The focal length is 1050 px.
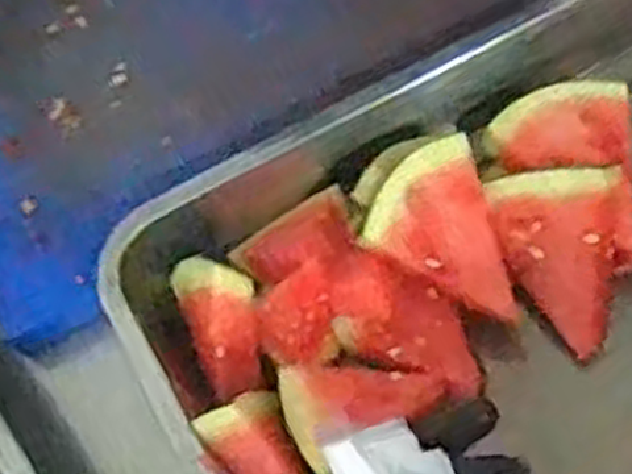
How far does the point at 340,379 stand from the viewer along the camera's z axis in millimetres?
531

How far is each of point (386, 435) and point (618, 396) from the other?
0.619 ft

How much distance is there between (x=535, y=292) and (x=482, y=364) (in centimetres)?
4.7

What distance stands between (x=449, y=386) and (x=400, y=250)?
0.07 metres

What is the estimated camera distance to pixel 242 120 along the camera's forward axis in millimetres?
631

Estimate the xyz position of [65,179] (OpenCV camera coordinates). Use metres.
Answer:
(-0.131, -0.030, 0.629)

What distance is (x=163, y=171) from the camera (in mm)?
625

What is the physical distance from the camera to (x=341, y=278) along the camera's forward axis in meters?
0.53

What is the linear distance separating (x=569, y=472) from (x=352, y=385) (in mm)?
117

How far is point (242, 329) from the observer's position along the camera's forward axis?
1.765 ft

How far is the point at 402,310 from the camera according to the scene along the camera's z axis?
0.53 meters

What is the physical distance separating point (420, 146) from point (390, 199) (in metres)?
0.04

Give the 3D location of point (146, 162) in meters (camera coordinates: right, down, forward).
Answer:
(-0.088, -0.040, 0.626)

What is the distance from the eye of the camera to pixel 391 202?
0.52 meters

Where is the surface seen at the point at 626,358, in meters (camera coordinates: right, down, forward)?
(0.161, 0.063, 0.527)

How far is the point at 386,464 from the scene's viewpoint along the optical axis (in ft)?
1.24

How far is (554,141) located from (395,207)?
98 mm

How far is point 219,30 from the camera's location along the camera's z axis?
0.65m
